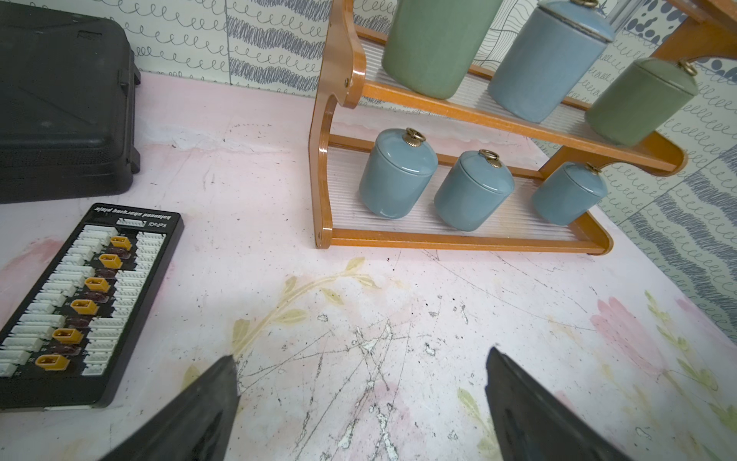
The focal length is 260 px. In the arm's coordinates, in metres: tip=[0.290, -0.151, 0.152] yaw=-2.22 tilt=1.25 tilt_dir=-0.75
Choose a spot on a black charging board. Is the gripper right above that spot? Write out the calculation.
Black charging board: pixel (91, 304)
Going straight down, the gripper lands at: (309, 430)
Offset right in the image ≈ -0.163 m
Offset up in the image ≈ 0.057 m
Image right, in the arm's axes = (cos(yaw), sin(yaw)) = (cos(-2.22), sin(-2.22)) = (-0.605, -0.797)
Image up, in the arm's axes = (-sin(yaw), cos(yaw)) = (0.797, -0.605)
Move = offset right · image right + offset up · image up = -0.163 · (-0.605, -0.797) + 0.057 · (0.797, -0.605) = (0.144, 0.095) m
Target = tip + move = (0.290, -0.151) + (0.144, 0.095) = (0.434, -0.056) m
Length of the move = √(0.144² + 0.095²) = 0.173 m
Lined up (within 0.02 m)? 0.173 ≥ 0.02, so no
